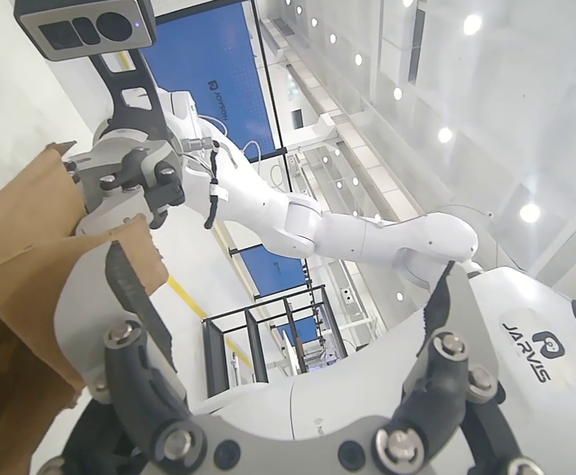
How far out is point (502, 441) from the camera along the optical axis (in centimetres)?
6.1

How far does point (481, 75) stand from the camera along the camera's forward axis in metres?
3.915

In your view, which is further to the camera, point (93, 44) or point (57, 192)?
point (93, 44)

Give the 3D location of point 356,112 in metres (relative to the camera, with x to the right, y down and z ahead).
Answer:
(1.558, -2.844, 6.663)

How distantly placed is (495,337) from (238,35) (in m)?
2.903

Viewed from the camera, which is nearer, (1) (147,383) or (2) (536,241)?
(1) (147,383)

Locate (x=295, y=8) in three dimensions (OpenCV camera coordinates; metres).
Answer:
(0.184, -5.567, 7.091)

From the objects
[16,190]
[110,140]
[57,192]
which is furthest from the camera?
[110,140]

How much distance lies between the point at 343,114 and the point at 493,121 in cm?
352.5

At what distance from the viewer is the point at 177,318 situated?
2.029 meters

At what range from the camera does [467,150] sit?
4.548 meters

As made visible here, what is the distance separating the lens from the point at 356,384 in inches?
15.95

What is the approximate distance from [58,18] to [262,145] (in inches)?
128.99

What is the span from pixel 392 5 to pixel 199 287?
548.8 cm

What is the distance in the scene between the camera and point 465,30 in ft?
12.705

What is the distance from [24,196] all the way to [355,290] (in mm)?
5935

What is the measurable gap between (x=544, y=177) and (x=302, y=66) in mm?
5716

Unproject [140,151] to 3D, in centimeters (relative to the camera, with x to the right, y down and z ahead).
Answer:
(-9.0, -5.2, 17.8)

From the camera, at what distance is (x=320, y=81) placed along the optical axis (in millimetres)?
7135

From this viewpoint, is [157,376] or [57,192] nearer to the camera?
[157,376]

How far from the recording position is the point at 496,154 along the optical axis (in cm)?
412.3

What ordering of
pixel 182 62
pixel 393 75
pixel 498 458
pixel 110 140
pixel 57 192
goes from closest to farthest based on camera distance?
pixel 498 458, pixel 57 192, pixel 110 140, pixel 182 62, pixel 393 75

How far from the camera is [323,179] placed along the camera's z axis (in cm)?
691.7
